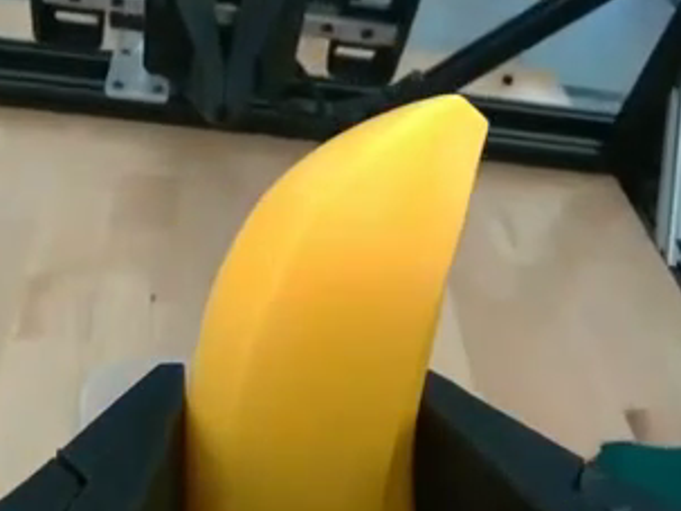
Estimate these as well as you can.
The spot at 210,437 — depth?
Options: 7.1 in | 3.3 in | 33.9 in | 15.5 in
3.3 in
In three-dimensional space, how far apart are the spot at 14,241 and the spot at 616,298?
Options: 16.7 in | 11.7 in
16.7 in
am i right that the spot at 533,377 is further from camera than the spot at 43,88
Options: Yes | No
No
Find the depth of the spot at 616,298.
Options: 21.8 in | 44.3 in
21.8 in
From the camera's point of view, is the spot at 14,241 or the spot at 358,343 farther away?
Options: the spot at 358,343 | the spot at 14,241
the spot at 14,241
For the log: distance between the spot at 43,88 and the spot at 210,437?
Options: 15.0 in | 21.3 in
21.3 in
